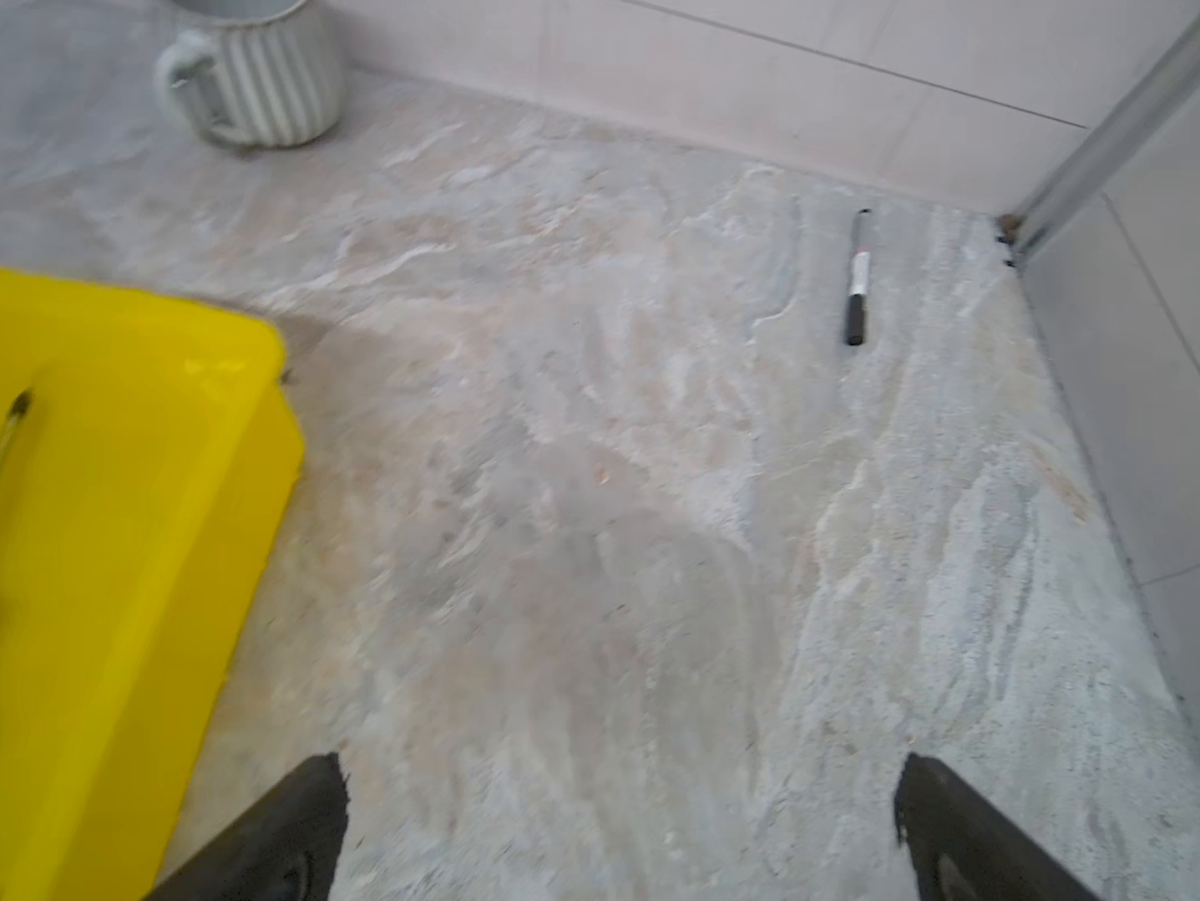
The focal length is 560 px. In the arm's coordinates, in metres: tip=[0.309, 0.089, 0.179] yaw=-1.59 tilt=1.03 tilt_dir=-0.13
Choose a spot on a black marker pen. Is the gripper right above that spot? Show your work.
Black marker pen: at (856, 277)
Where the gripper would land: (561, 798)
Error right in the image ≈ 0.200 m
Error up in the image ≈ 0.319 m
Image right, in the arm's axes = (cos(yaw), sin(yaw)) = (cos(-1.59), sin(-1.59)) = (-0.019, -1.000)
Image up, in the arm's axes = (-sin(yaw), cos(yaw)) = (1.000, -0.019)
Move = error right × image right + error up × image up = 0.200 × (-0.019, -1.000) + 0.319 × (1.000, -0.019) = (0.315, -0.206) m
Target = tip + move = (0.309, 0.089) + (0.315, -0.206) = (0.624, -0.117) m
Distance to move = √(0.315² + (-0.206)²) = 0.376 m
Lined up (within 0.02 m)? 0.376 ≥ 0.02, so no
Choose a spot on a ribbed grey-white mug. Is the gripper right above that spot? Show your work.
Ribbed grey-white mug: at (246, 43)
Where the gripper would land: (561, 798)
Error right in the image ≈ -0.222 m
Error up in the image ≈ 0.365 m
Image right, in the arm's axes = (cos(yaw), sin(yaw)) = (cos(-1.59), sin(-1.59)) = (-0.019, -1.000)
Image up, in the arm's axes = (-sin(yaw), cos(yaw)) = (1.000, -0.019)
Move = error right × image right + error up × image up = -0.222 × (-0.019, -1.000) + 0.365 × (1.000, -0.019) = (0.369, 0.215) m
Target = tip + move = (0.309, 0.089) + (0.369, 0.215) = (0.678, 0.304) m
Distance to move = √(0.369² + 0.215²) = 0.427 m
Lined up (within 0.02 m)? 0.427 ≥ 0.02, so no
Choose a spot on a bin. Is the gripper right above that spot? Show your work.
Bin: at (104, 495)
Where the gripper would land: (561, 798)
Error right in the image ≈ -0.218 m
Error up in the image ≈ 0.109 m
Image right, in the arm's axes = (cos(yaw), sin(yaw)) = (cos(-1.59), sin(-1.59)) = (-0.019, -1.000)
Image up, in the arm's axes = (-sin(yaw), cos(yaw)) = (1.000, -0.019)
Move = error right × image right + error up × image up = -0.218 × (-0.019, -1.000) + 0.109 × (1.000, -0.019) = (0.113, 0.216) m
Target = tip + move = (0.309, 0.089) + (0.113, 0.216) = (0.422, 0.305) m
Distance to move = √(0.113² + 0.216²) = 0.244 m
Lined up (within 0.02 m)? 0.244 ≥ 0.02, so no
